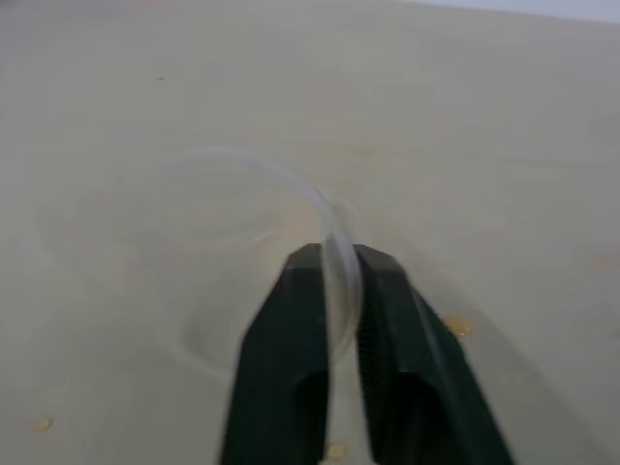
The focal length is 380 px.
the depth at point 358,360?
Roughly 7.9 cm.
Less than 20 cm between the lens and point 389,291? (yes/no)
yes
What depth would a depth sensor at the camera report for point 363,382?
I'd say 7.6 cm.
